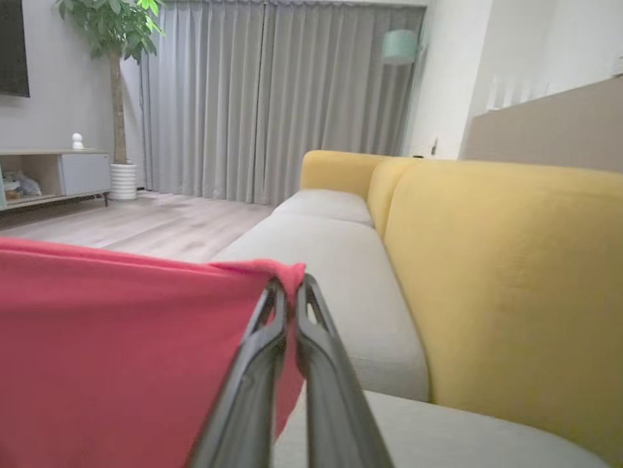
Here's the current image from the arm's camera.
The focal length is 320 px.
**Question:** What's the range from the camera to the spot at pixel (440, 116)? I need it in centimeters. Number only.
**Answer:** 208

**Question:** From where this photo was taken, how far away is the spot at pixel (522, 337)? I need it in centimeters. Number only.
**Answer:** 45

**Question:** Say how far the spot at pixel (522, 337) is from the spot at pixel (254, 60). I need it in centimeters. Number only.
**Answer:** 368

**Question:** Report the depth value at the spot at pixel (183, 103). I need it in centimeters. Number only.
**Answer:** 362

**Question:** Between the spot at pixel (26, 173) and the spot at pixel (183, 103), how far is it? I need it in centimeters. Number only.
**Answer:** 179

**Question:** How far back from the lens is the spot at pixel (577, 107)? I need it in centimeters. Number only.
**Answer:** 84

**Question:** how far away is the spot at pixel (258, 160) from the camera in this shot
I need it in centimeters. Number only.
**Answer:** 367

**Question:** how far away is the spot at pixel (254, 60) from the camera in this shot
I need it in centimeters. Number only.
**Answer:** 344

